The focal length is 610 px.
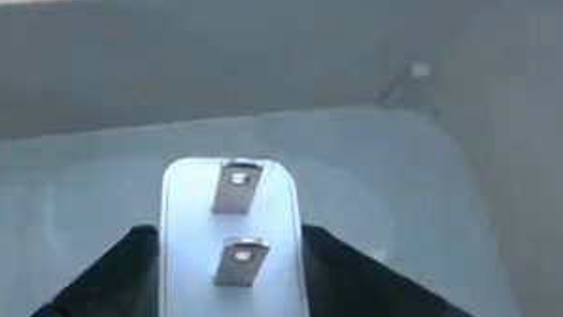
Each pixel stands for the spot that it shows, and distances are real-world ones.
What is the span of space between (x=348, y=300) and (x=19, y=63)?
0.289 feet

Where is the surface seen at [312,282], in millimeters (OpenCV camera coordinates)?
(4, 19, 95)

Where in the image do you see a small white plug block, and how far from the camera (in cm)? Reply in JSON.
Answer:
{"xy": [233, 299], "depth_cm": 10.0}

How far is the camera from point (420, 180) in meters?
0.176

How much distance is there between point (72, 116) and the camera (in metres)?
0.150

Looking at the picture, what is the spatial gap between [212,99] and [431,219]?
0.067m

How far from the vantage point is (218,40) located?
139 mm

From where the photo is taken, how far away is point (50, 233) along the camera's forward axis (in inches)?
5.74

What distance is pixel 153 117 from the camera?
0.527ft

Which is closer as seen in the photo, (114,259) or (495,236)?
(114,259)

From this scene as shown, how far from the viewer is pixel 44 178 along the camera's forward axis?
0.492ft

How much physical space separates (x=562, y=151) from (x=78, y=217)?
0.373ft

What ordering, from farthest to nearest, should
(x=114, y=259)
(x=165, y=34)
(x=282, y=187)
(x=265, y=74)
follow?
1. (x=265, y=74)
2. (x=165, y=34)
3. (x=282, y=187)
4. (x=114, y=259)

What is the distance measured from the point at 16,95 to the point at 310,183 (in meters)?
0.080

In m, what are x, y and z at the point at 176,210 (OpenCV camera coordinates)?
(-0.019, 0.009, 0.106)

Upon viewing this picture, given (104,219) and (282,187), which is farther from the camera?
(104,219)

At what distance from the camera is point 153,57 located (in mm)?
138

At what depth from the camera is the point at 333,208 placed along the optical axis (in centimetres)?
16.7
